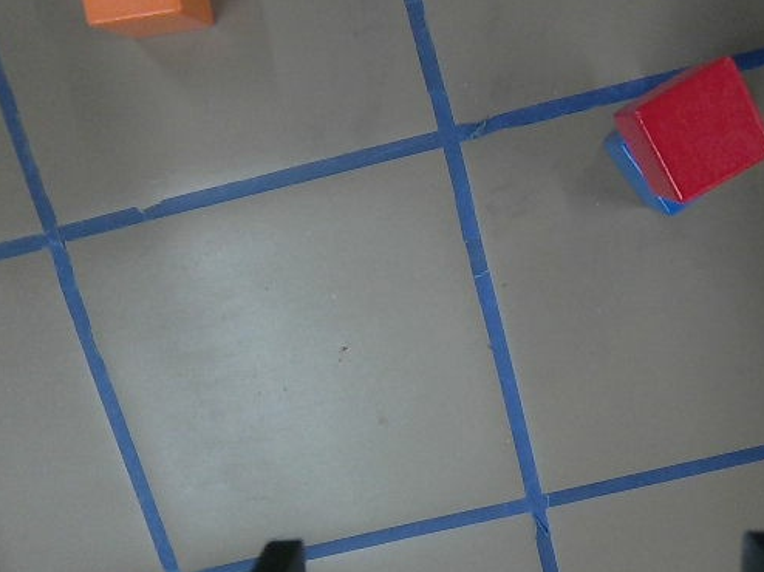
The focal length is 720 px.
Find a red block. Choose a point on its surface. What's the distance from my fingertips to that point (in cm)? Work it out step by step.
Where the fingertips would meet: pixel (518, 551), depth ≈ 16.0 cm
Red block: pixel (695, 130), depth ≈ 32.9 cm
Ahead = object depth - fingertip depth = 32.9 - 16.0 = 16.9 cm
Right of the fingertips ≈ 9.3 cm
Down from the fingertips ≈ -13.2 cm
Straight-line distance = √(ahead² + right² + down²) = √(16.9² + 9.3² + (-13.2)²) = 23.4 cm
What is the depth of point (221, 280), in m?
0.437
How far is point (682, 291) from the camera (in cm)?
43.8
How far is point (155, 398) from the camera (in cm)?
45.2
